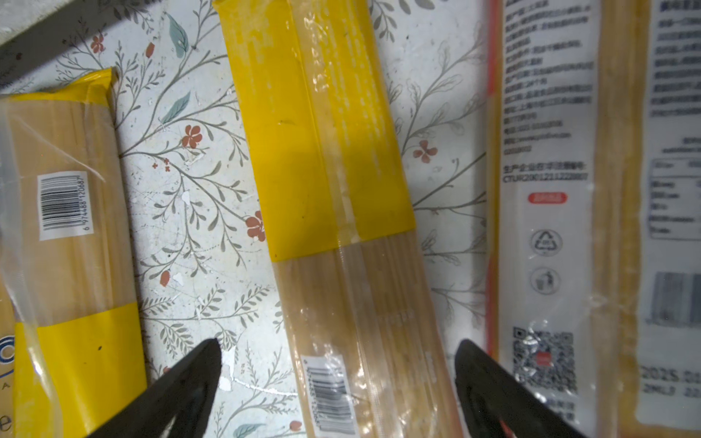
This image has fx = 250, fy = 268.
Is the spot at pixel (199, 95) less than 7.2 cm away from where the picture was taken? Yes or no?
No.
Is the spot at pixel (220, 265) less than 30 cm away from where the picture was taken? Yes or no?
Yes.
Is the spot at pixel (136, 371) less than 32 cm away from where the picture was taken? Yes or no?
Yes.
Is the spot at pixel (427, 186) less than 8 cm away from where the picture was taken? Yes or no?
No.
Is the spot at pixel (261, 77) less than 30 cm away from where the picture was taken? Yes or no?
Yes.
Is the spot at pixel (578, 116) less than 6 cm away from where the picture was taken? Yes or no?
No.
